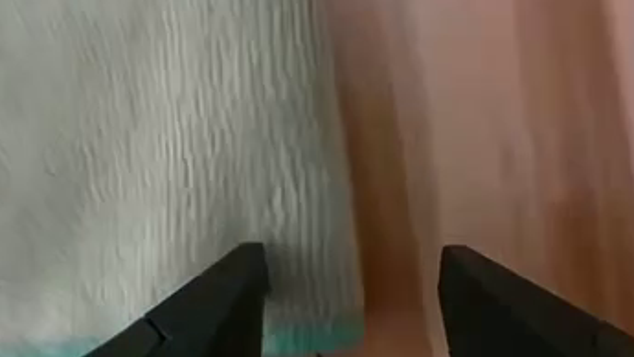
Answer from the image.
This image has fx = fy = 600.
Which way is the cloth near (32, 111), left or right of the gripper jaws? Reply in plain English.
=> To center on the cloth near (32, 111), the arm must translate left.
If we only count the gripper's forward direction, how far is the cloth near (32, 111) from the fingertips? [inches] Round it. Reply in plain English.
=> The fingertips would come level with the cloth near (32, 111) after a forward move of 1 in.
